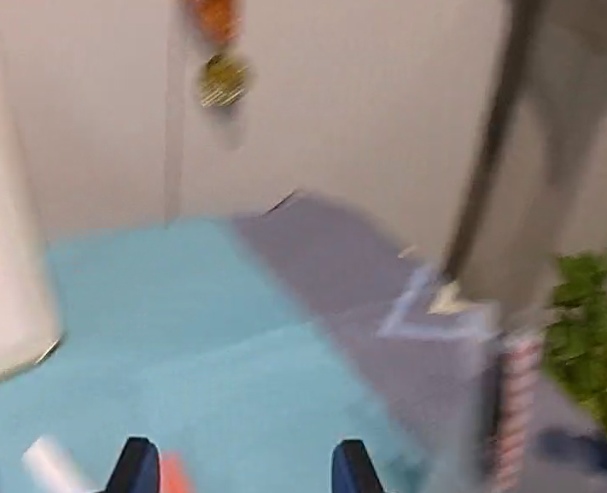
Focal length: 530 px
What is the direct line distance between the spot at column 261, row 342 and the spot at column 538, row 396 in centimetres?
About 22.1 centimeters apart.
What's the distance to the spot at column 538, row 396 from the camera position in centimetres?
Its depth is about 36.9 centimeters.
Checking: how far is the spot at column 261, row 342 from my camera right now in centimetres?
37.7 centimeters or so.
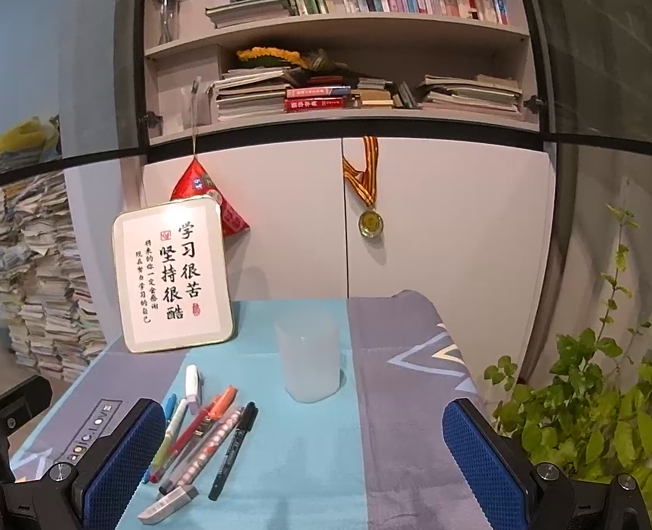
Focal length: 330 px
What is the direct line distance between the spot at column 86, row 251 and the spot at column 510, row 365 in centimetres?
About 113.0 centimeters apart.
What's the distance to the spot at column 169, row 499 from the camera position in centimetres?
Its depth is about 21.4 centimeters.
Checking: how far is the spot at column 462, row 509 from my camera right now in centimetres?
21.2 centimeters or so.
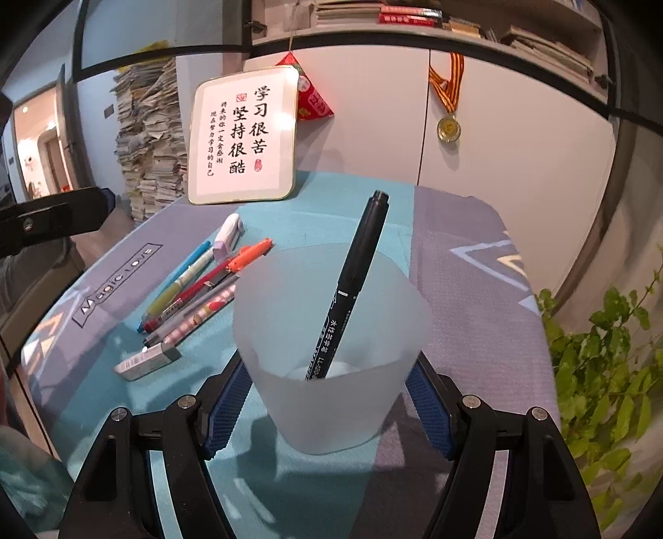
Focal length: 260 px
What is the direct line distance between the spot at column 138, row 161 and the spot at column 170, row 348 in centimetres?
About 143.4 centimeters apart.
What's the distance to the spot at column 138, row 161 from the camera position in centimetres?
Its depth is about 98.8 centimeters.
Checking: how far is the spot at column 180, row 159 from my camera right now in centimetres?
86.4 centimeters or so.
